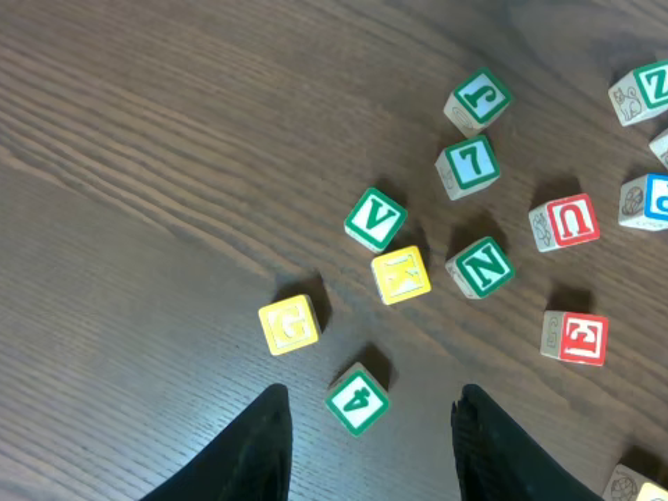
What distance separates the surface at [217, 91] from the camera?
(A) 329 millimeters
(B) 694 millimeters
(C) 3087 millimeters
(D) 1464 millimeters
A
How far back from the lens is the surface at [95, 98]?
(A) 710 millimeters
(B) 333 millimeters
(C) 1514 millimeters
B
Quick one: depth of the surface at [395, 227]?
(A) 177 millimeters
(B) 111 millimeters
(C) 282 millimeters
C
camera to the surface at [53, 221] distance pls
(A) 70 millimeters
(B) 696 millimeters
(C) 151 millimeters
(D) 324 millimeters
D
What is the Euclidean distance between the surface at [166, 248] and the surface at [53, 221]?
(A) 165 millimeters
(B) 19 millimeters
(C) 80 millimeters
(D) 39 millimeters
C
